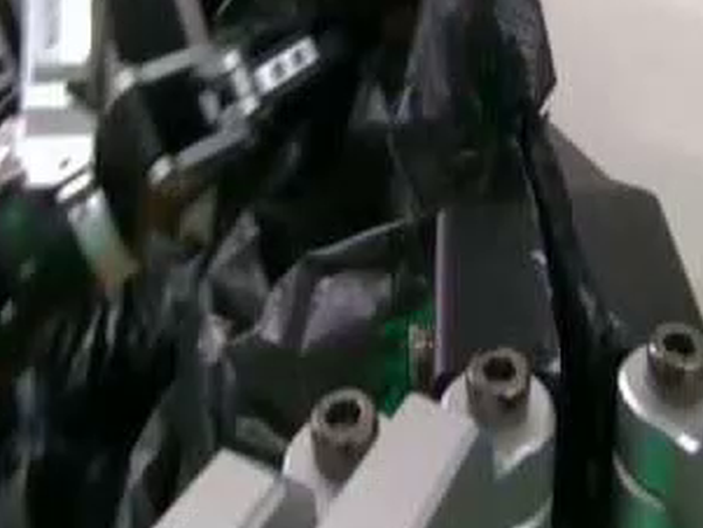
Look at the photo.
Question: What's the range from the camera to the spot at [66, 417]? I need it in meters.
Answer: 0.769

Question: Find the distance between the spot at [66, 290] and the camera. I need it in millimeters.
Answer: 326

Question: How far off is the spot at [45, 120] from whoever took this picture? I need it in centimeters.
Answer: 31.9

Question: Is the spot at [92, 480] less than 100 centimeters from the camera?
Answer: yes

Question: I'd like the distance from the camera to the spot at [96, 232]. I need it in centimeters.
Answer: 32.0

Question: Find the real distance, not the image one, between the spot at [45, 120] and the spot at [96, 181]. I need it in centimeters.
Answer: 2.8

